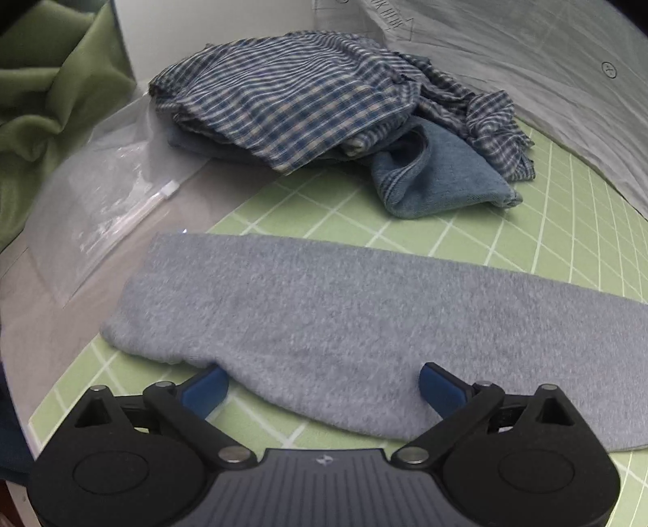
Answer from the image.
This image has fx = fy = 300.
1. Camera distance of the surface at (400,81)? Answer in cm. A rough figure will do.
22 cm.
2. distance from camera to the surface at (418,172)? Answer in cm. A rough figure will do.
20 cm.
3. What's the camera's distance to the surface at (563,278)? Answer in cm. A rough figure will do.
19 cm.
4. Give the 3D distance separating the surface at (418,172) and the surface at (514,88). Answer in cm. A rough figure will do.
39 cm.
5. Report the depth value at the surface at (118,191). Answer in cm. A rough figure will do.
21 cm.
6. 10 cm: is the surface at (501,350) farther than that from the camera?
Yes.
